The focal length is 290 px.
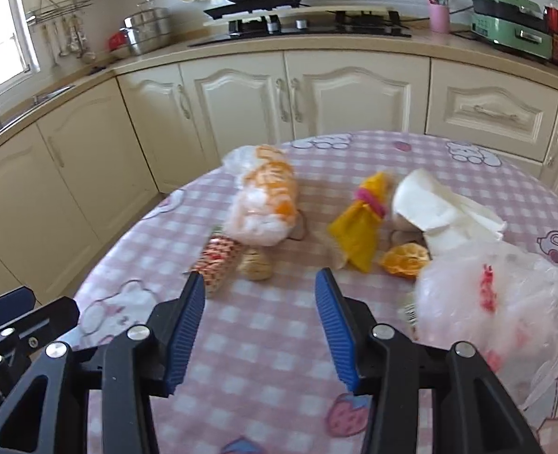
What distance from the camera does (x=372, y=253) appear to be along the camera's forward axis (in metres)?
0.22

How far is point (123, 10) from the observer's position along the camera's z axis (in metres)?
1.28

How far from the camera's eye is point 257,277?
0.21m

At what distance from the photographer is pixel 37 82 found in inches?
40.02

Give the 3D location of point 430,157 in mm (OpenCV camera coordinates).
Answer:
(185, -81, 308)

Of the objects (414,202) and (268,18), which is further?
(268,18)

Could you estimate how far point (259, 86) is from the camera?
2.665 feet

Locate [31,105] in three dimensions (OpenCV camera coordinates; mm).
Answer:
(-1303, -619, 992)

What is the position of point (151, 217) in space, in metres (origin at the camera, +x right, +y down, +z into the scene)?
(-0.136, -0.009, 0.288)

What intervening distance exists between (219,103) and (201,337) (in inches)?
35.47

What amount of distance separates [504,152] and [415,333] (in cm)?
75.6

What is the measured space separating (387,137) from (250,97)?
0.62m

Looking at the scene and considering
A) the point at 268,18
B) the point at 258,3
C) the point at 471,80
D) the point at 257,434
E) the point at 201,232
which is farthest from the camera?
the point at 268,18

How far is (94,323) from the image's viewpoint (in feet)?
0.63

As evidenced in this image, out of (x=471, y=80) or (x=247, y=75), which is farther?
(x=247, y=75)

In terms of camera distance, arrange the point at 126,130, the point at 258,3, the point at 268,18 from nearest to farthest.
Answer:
the point at 258,3, the point at 268,18, the point at 126,130

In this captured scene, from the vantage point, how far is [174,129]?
1.09 meters

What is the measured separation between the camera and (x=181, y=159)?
1.21m

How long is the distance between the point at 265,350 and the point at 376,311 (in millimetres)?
79

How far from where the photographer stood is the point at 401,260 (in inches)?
8.10

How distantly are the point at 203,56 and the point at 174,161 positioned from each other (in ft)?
1.83

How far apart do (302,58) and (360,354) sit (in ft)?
2.61

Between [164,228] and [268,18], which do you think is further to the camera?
[268,18]
